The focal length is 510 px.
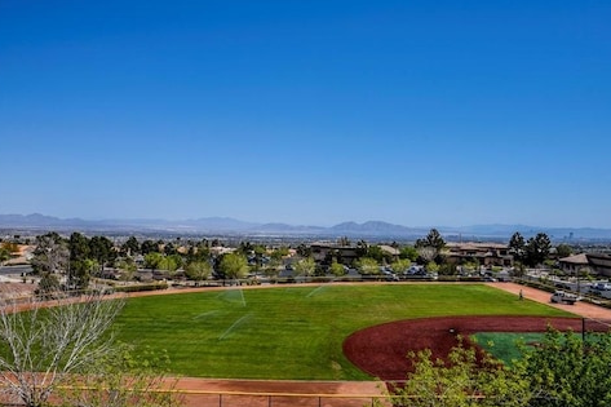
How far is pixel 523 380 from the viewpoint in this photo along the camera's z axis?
13.1 metres

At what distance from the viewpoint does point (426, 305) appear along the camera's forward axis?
59279 mm

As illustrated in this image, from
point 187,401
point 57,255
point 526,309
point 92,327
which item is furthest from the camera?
point 57,255

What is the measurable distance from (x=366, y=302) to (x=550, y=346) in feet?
149

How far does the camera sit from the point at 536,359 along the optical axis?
15.6 meters

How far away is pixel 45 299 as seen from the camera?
55.1 meters

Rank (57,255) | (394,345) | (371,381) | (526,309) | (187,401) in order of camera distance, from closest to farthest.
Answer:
(187,401)
(371,381)
(394,345)
(526,309)
(57,255)

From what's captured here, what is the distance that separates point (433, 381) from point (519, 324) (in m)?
39.1

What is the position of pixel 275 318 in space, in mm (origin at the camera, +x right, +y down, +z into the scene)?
(-2855, 11098, 49650)

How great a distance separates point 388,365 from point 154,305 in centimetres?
3133

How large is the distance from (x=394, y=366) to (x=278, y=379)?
8359 mm

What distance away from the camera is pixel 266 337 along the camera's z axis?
136 feet

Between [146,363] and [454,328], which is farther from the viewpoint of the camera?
[454,328]

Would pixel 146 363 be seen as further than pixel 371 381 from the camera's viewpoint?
No

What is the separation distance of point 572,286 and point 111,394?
8092cm

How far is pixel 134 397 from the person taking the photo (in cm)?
1485

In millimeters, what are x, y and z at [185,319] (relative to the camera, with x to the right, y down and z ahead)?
(-11300, 10956, 48583)

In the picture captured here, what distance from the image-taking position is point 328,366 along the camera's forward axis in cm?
3384

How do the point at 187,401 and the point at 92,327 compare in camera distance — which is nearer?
the point at 92,327

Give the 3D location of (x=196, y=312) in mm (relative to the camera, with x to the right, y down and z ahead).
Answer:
(-11177, 11201, 53161)

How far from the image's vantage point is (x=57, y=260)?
2913 inches

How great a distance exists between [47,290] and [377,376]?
42617mm

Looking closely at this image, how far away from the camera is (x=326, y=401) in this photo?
27.3 m
